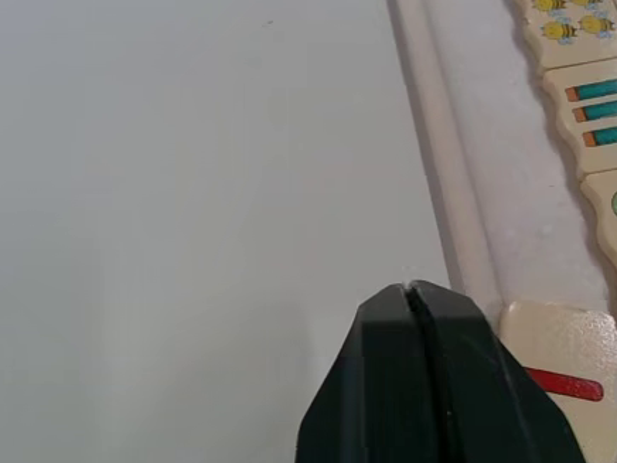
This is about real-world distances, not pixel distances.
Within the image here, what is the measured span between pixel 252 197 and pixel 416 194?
4.9 cm

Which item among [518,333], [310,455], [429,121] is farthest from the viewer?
[429,121]

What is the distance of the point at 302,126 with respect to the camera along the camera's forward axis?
0.578 feet

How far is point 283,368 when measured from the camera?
146mm

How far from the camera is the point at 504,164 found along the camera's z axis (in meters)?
0.16

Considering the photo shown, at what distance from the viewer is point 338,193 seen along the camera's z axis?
0.16 m

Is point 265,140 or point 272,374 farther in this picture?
point 265,140

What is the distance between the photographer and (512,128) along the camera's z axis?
16.0 centimetres

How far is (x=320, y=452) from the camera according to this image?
0.209 ft

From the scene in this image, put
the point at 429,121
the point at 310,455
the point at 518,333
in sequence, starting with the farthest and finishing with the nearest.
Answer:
the point at 429,121 > the point at 518,333 > the point at 310,455

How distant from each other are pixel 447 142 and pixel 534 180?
27 mm

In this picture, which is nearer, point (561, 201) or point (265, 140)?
point (561, 201)

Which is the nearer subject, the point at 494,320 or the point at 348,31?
the point at 494,320

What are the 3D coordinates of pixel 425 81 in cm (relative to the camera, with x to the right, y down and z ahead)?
(3.7, -4.7, 17.3)

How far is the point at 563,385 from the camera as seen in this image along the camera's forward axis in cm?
12.7

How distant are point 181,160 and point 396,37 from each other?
0.263 ft

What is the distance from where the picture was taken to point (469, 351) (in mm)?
71

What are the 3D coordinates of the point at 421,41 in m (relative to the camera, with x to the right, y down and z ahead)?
(0.037, -0.062, 0.180)

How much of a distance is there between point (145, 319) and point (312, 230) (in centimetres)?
5.3

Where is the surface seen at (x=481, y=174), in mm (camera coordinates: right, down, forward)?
(50, -16, 156)

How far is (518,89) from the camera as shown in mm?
164

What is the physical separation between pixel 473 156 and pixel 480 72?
30mm

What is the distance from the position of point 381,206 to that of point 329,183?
18mm
